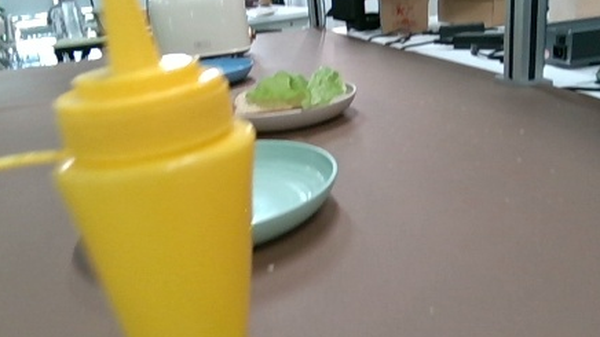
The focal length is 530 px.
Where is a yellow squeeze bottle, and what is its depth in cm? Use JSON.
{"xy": [153, 174], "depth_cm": 10.4}
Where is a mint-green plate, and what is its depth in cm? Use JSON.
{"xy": [296, 174], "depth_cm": 45.2}
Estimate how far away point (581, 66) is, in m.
0.83
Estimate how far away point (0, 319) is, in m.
0.31
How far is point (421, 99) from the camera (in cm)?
70.8
